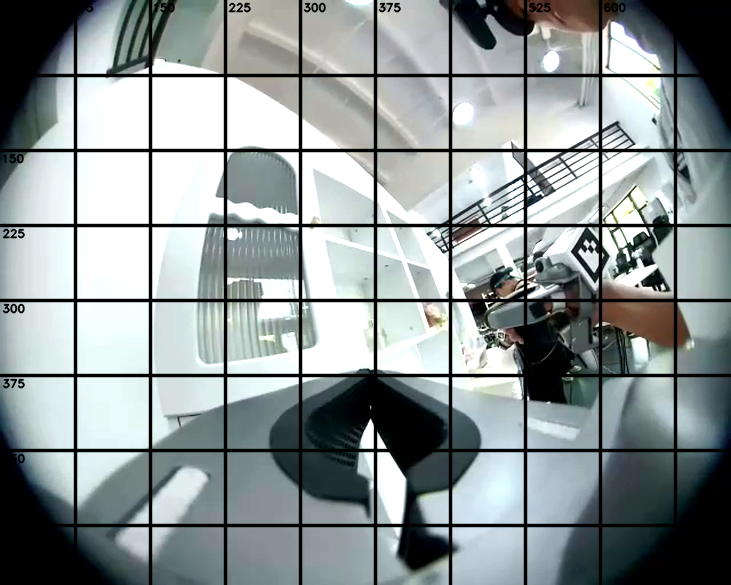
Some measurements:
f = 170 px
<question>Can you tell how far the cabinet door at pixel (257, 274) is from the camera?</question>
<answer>26.1 cm</answer>
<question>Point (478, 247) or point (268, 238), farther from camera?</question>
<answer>Point (478, 247)</answer>
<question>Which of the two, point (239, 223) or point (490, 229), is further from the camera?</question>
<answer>Point (490, 229)</answer>
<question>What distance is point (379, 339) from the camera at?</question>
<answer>49.9 cm</answer>
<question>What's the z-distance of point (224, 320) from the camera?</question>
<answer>20.3 cm</answer>
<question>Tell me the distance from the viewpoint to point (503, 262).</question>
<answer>317.9 cm</answer>
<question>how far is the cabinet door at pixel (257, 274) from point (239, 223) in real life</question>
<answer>10.8 cm</answer>
